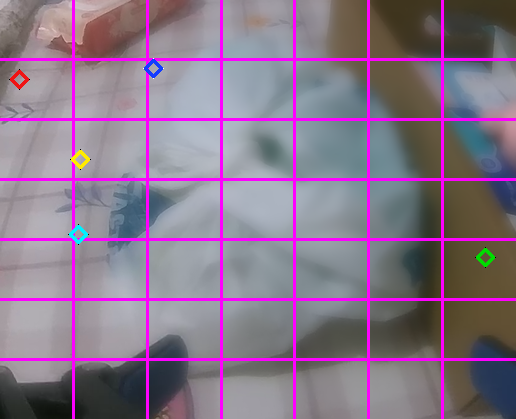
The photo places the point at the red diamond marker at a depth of 494 millimeters.
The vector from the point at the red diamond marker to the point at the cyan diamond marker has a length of 283 millimeters.
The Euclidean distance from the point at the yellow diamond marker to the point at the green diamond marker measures 343 millimeters.
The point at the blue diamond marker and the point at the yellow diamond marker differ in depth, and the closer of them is the point at the yellow diamond marker.
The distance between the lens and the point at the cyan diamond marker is 339 millimeters.
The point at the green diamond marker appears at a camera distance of 194 millimeters.
